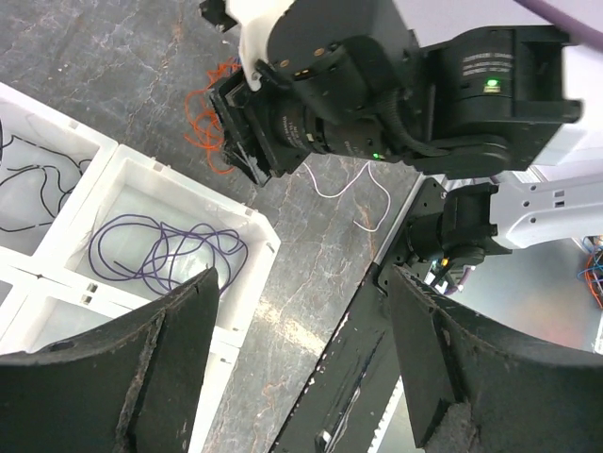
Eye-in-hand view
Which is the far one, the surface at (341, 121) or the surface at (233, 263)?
the surface at (233, 263)
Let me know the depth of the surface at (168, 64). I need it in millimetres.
416 millimeters
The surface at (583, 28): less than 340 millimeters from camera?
yes
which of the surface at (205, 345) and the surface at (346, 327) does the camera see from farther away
the surface at (346, 327)
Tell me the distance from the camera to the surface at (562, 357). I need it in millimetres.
54 millimeters
